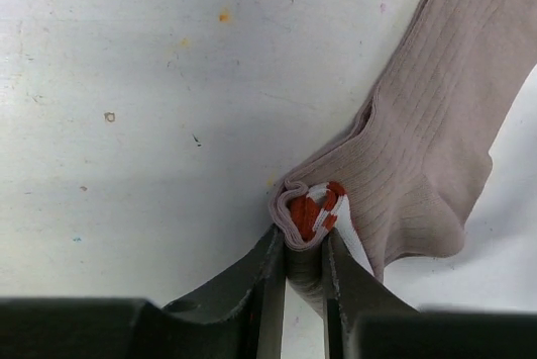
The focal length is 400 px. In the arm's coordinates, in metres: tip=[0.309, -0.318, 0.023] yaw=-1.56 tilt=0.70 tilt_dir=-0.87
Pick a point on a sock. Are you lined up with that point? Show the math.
Sock: at (411, 165)
Where the gripper would land, going straight down: (305, 234)
Error right in the picture ≈ 0.059 m
Error up in the picture ≈ 0.013 m
Picture right, in the arm's axes = (cos(yaw), sin(yaw)) = (cos(-1.56), sin(-1.56)) = (0.011, -1.000)
Picture up, in the arm's axes = (-sin(yaw), cos(yaw)) = (1.000, 0.011)
Move = error right * picture right + error up * picture up = 0.059 * (0.011, -1.000) + 0.013 * (1.000, 0.011) = (0.014, -0.059) m
New position = tip + move = (0.309, -0.318) + (0.014, -0.059) = (0.323, -0.377) m
Length of the move = sqrt(0.014^2 + (-0.059)^2) = 0.061 m
Lined up (within 0.02 m)? 0.061 >= 0.02, so no
